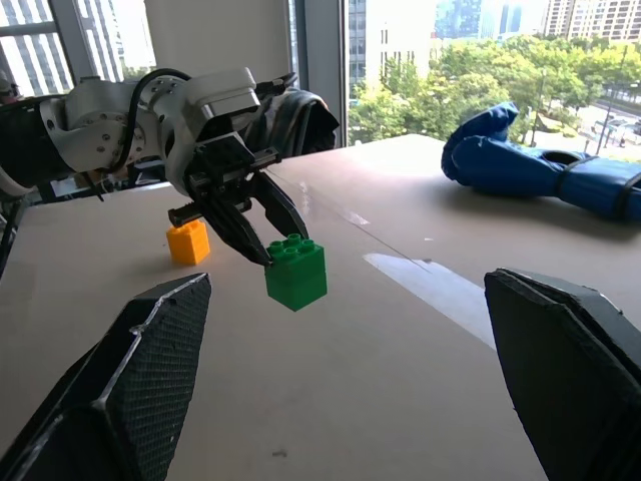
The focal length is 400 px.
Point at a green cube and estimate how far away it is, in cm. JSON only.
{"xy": [296, 278], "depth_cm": 25.8}
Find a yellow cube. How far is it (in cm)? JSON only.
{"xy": [187, 241], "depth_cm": 41.8}
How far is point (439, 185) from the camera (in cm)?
61.3
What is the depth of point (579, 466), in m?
0.066
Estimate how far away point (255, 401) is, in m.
0.266
